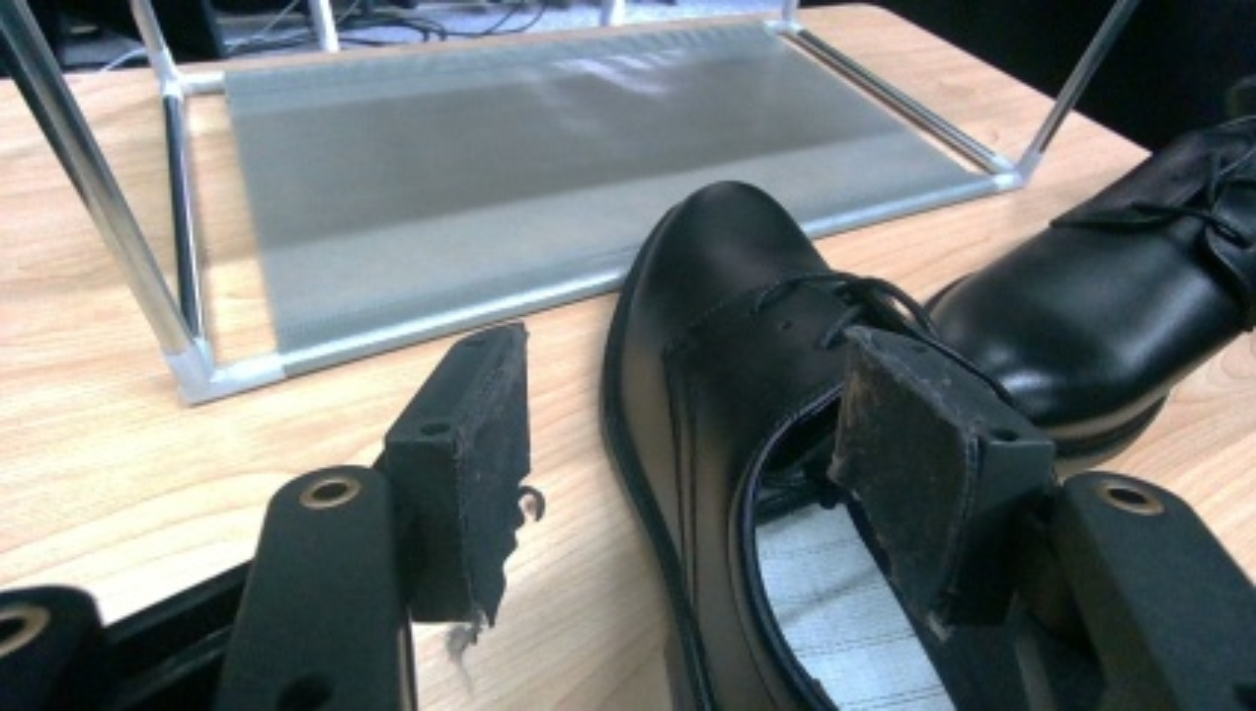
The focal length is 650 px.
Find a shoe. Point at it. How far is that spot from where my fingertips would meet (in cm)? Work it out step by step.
Where the fingertips would meet: at (682, 398), depth: about 11.4 cm
Shoe: at (1109, 303), depth: about 24.1 cm
Forward = object depth - fingertip depth = 24.1 - 11.4 = 12.7 cm
Right of the fingertips: about 17.2 cm
Down from the fingertips: about -2.7 cm
Distance = sqrt(forward^2 + right^2 + down^2) = sqrt(12.7^2 + 17.2^2 + (-2.7)^2) = 21.6 cm
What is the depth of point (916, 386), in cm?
8.5
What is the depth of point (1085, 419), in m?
0.232
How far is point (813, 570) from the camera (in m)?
0.200
